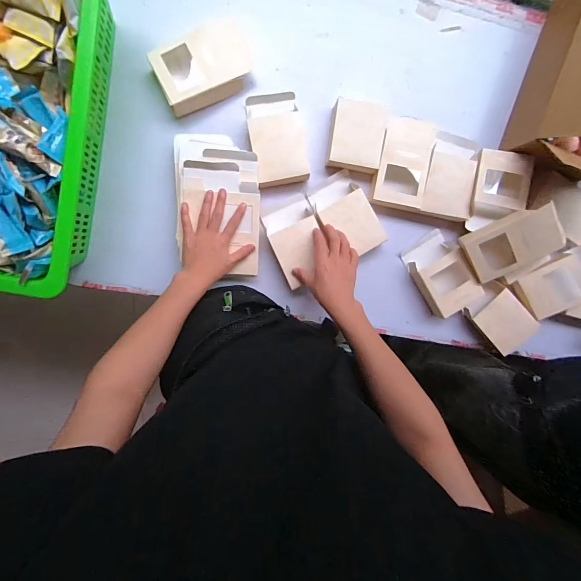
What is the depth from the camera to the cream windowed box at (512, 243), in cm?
57.1
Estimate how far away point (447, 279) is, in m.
0.596
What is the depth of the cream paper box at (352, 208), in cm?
58.8
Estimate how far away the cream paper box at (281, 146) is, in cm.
55.8
